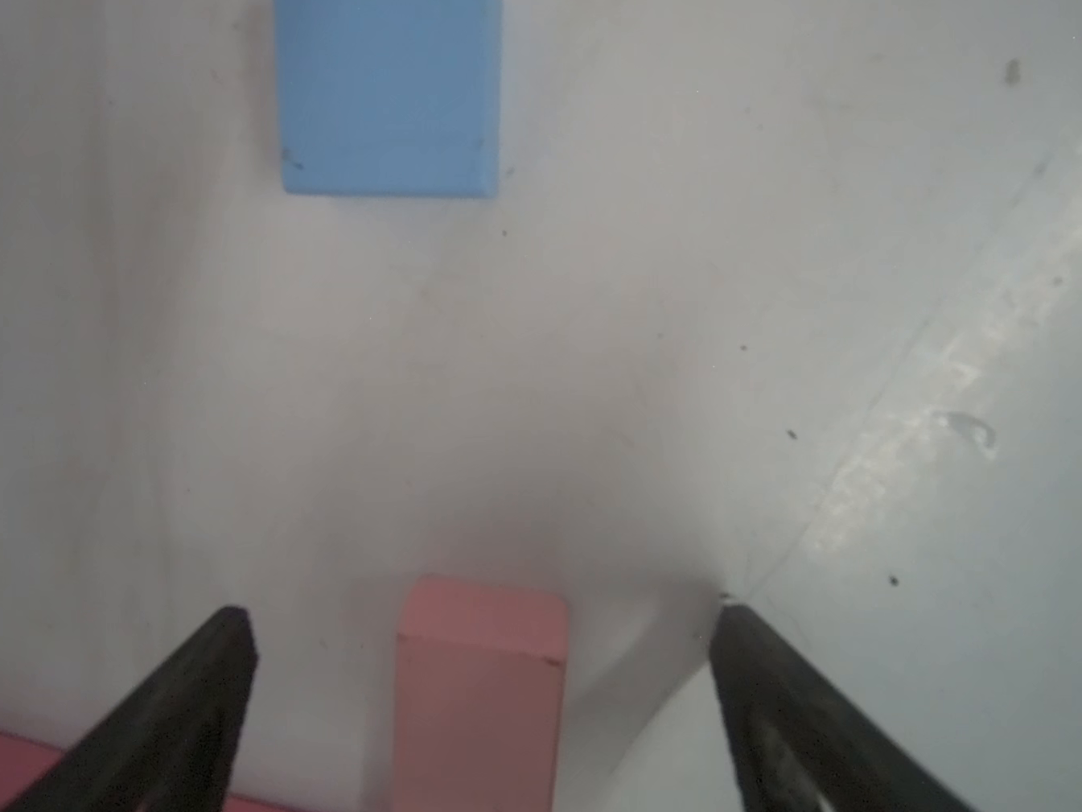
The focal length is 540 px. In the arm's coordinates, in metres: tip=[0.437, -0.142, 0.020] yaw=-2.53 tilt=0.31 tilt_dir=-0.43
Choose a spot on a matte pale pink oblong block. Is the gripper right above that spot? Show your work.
Matte pale pink oblong block: at (476, 698)
Spot straight below the gripper: (486, 640)
Error right in the picture ≈ 0.000 m
Error up in the picture ≈ -0.007 m
Picture right, in the arm's axes = (cos(yaw), sin(yaw)) = (cos(-2.53), sin(-2.53)) = (-0.819, -0.574)
Picture up, in the arm's axes = (-sin(yaw), cos(yaw)) = (0.574, -0.819)
Move = error right * picture right + error up * picture up = 0.000 * (-0.819, -0.574) + (-0.007) * (0.574, -0.819) = (-0.004, 0.006) m
Goal = tip + move = (0.437, -0.142) + (-0.004, 0.006) = (0.433, -0.136) m
Distance to move = sqrt((-0.004)^2 + 0.006^2) = 0.007 m
Lined up (within 0.02 m)? 0.007 < 0.02, so yes
